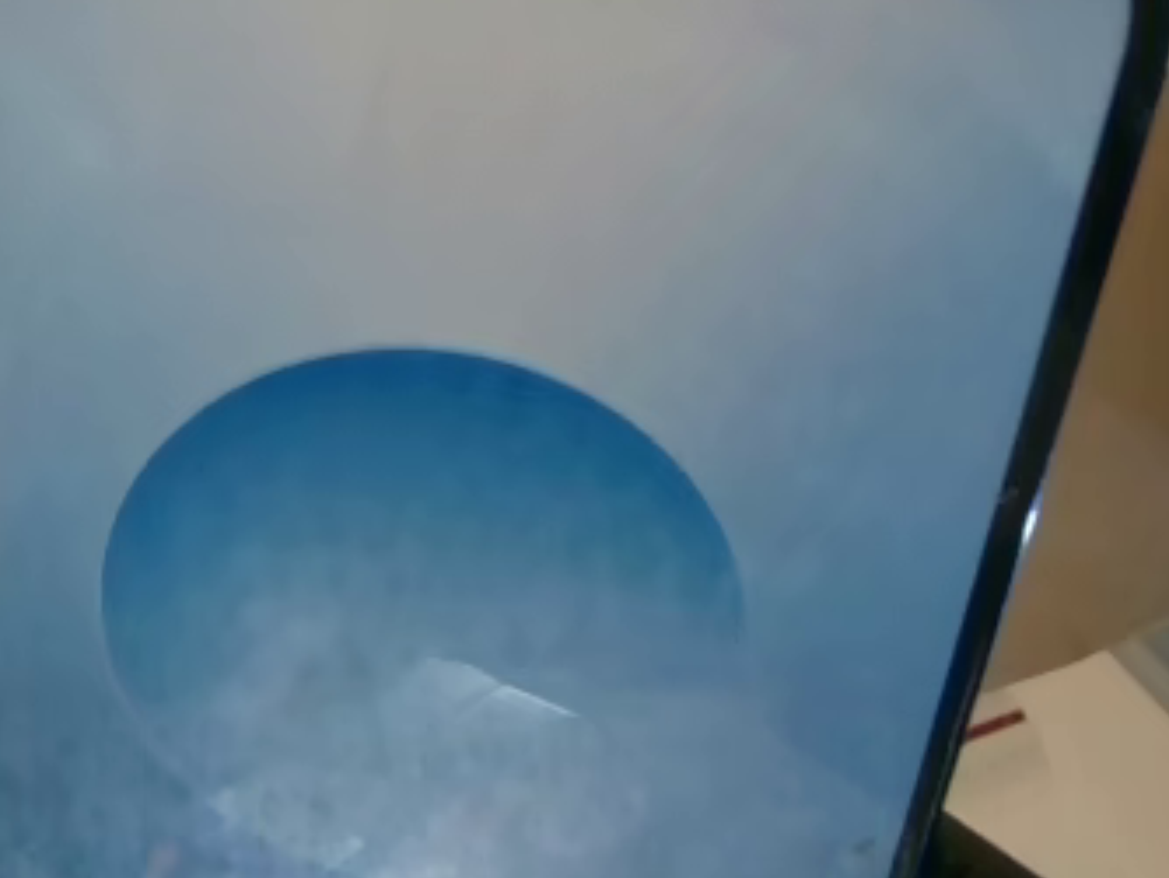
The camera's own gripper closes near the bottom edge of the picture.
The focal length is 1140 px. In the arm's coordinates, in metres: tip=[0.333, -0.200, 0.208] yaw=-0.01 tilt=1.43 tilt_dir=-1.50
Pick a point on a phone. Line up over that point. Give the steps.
Phone: pixel (453, 208)
Where the gripper would land: (423, 861)
Offset right in the image ≈ 0.028 m
Offset up in the image ≈ 0.009 m
Image right, in the arm's axes = (cos(yaw), sin(yaw)) = (cos(-0.01), sin(-0.01)) = (1.000, -0.010)
Image up, in the arm's axes = (-sin(yaw), cos(yaw)) = (0.010, 1.000)
Move = offset right × image right + offset up × image up = 0.028 × (1.000, -0.010) + 0.009 × (0.010, 1.000) = (0.028, 0.009) m
Target = tip + move = (0.333, -0.200) + (0.028, 0.009) = (0.361, -0.191) m
Length of the move = √(0.028² + 0.009²) = 0.029 m
Lined up before the move (within 0.02 m)? 0.029 ≥ 0.02, so no
